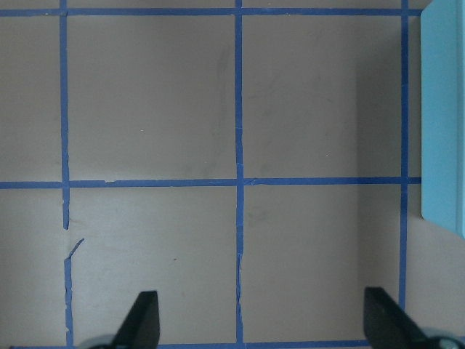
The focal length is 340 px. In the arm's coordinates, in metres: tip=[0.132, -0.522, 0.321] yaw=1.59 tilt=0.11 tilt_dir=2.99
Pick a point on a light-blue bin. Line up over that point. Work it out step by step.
Light-blue bin: pixel (443, 152)
Spot straight below the gripper: (239, 219)
Offset right in the image ≈ 0.263 m
Offset up in the image ≈ 0.089 m
Image right, in the arm's axes = (cos(yaw), sin(yaw)) = (cos(1.59), sin(1.59)) = (-0.019, 1.000)
Image up, in the arm's axes = (-sin(yaw), cos(yaw)) = (-1.000, -0.019)
Move = offset right × image right + offset up × image up = 0.263 × (-0.019, 1.000) + 0.089 × (-1.000, -0.019) = (-0.094, 0.261) m
Goal = tip + move = (0.132, -0.522) + (-0.094, 0.261) = (0.038, -0.261) m
Distance to move = √((-0.094)² + 0.261²) = 0.277 m
Lined up before moving (within 0.02 m)? 0.277 ≥ 0.02, so no
